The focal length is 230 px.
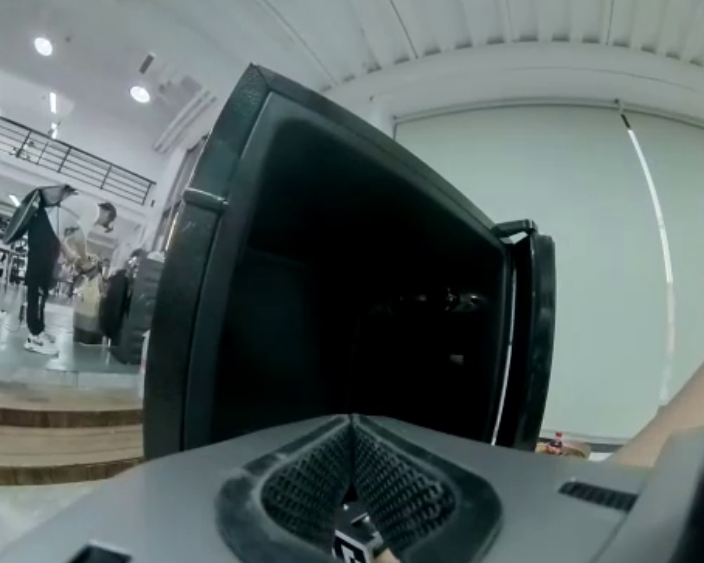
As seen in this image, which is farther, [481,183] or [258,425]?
[481,183]

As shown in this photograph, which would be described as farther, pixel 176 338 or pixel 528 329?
pixel 528 329

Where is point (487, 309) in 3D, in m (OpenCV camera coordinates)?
(0.189, 0.036, 0.299)

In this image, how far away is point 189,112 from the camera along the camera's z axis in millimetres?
4418

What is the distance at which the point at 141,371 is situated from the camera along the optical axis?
1.161m

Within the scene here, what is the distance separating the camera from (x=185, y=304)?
0.101m

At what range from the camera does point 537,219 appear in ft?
3.919

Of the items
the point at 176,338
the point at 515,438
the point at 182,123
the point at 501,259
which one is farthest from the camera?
the point at 182,123

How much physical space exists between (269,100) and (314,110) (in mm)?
33

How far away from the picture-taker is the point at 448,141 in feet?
5.262

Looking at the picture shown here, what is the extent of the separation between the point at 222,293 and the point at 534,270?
1.153 ft

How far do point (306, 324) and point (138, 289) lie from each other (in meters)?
2.002

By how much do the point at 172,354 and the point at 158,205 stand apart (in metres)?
7.701

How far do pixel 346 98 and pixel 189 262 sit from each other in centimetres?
245.1

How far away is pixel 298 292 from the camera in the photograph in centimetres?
44.7

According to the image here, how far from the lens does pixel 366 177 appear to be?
19.3 cm

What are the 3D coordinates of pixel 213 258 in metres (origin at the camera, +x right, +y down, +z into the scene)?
(-0.071, -0.013, 0.110)

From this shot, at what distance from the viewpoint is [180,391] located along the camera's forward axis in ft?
0.313

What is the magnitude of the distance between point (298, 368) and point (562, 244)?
60.13 inches

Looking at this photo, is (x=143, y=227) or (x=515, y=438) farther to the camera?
(x=143, y=227)

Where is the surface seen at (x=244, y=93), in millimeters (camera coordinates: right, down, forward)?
(-68, -121, 122)

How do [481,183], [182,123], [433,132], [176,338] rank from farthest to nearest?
1. [182,123]
2. [433,132]
3. [481,183]
4. [176,338]

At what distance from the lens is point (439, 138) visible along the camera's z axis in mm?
1653
